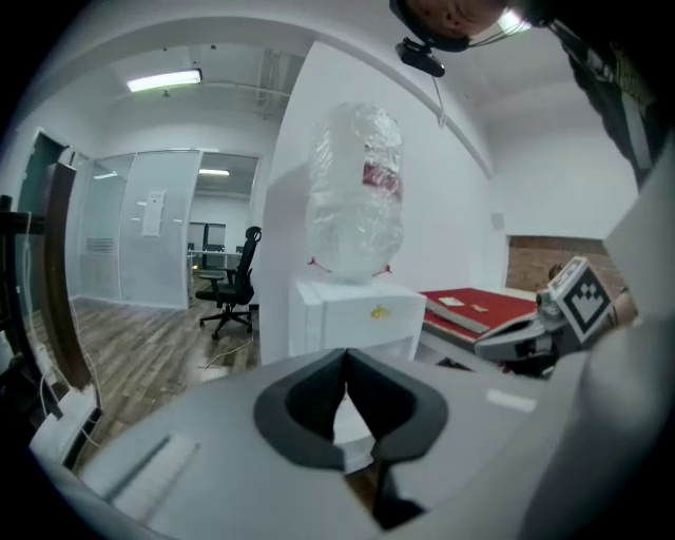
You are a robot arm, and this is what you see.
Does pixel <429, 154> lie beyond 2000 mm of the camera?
no
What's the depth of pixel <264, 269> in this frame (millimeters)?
around 455 mm
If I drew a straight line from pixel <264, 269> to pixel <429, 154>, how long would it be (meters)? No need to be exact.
around 1.10 m
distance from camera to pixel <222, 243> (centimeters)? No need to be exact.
around 374 cm
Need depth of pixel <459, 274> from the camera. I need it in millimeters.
around 1038 mm
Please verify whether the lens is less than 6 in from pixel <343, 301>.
no
